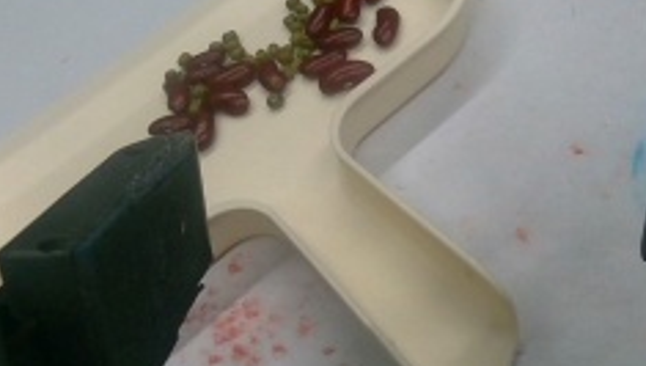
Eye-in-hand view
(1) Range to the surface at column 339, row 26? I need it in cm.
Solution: 20.3
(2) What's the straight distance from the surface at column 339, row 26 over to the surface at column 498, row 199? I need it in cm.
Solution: 8.6
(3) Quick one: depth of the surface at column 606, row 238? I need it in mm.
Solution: 139
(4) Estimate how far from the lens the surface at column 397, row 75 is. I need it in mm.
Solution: 171
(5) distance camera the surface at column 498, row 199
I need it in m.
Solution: 0.154
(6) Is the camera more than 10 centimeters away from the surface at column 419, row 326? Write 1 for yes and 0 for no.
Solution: 1
